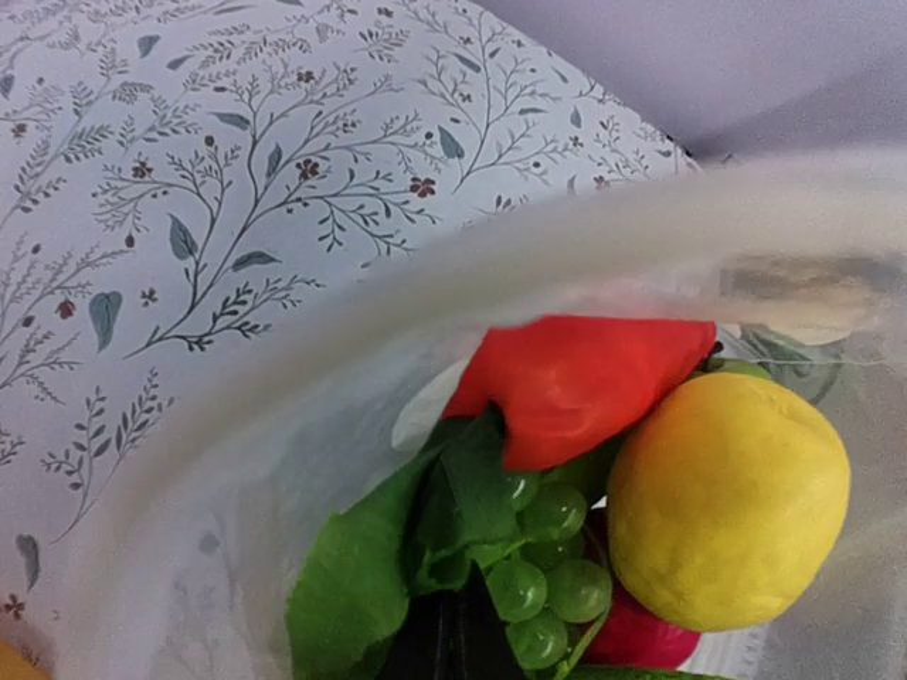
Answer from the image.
Measured against the claw, the lemon at (729, 485) lies right.
The up/down offset of the lemon at (729, 485) from the tool axis, in the gripper's own frame, is 16 mm up.
In the gripper's forward direction, the gap from the tips to the lemon at (729, 485) measures 8 mm.
